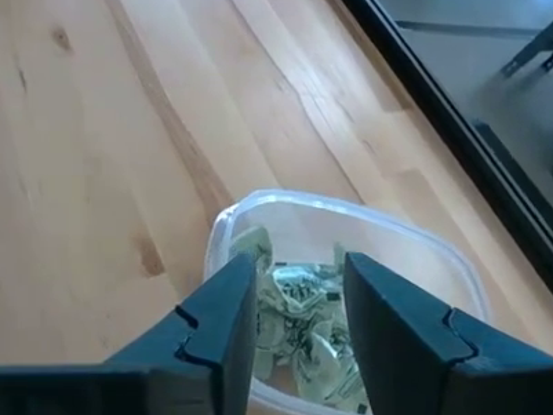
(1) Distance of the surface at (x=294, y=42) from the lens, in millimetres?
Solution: 360 millimetres
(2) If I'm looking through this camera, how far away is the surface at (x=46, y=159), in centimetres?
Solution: 21.3 centimetres
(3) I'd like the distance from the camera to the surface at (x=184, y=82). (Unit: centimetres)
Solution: 28.2 centimetres
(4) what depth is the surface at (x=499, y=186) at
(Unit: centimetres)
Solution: 35.8 centimetres
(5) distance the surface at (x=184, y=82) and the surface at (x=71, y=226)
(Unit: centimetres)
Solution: 12.4 centimetres
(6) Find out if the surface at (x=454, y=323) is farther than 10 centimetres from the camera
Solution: nope
